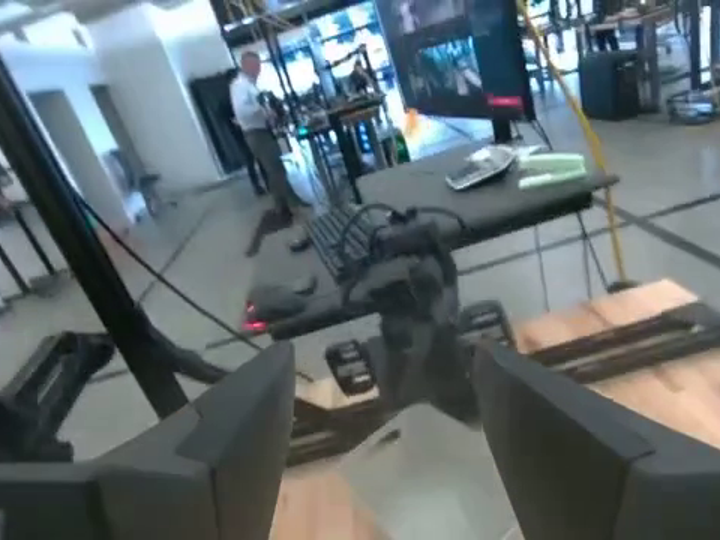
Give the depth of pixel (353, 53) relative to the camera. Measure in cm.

Approximately 431.0 centimeters.

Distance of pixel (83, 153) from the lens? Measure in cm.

Approximately 495.4 centimeters.

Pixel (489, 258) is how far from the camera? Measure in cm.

Approximately 290.3 centimeters.

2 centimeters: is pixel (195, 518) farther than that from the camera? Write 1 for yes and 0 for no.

1

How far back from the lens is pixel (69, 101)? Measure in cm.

Approximately 484.6 centimeters.

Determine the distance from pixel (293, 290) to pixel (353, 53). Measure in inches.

Approximately 151.0 inches.

